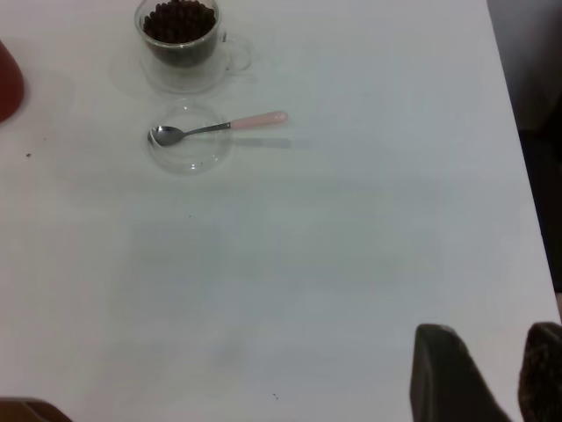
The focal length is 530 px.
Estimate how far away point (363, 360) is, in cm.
46.1
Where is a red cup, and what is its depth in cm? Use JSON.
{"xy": [14, 101], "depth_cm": 57.4}
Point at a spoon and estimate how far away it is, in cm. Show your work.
Position in the image: (167, 135)
Edges: (153, 137), (285, 121)
Apparent span = sqrt((285 - 153)^2 + (137 - 121)^2) = 133 px
Real span ≈ 14.1 cm
Distance from the camera = focal length * real span / apparent span = 530 * 14.1 / 133 = 56.2 cm
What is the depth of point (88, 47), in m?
0.63
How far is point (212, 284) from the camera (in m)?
0.49
